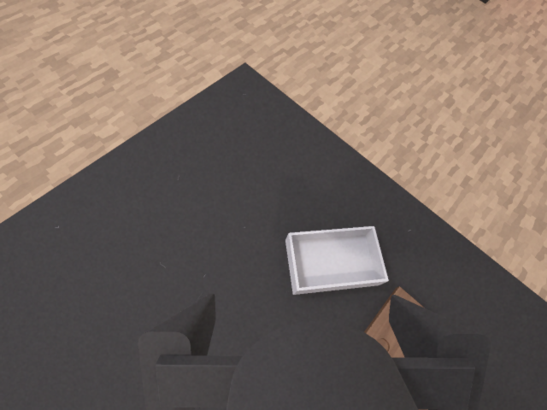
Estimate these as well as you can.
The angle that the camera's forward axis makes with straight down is 25°.
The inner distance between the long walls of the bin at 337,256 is 0.058m.
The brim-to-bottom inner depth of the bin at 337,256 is 0.024m.
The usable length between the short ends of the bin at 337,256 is 0.096m.
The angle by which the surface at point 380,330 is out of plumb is 90°.
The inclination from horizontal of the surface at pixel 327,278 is 0°.
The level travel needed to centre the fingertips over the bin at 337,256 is 0.099m.
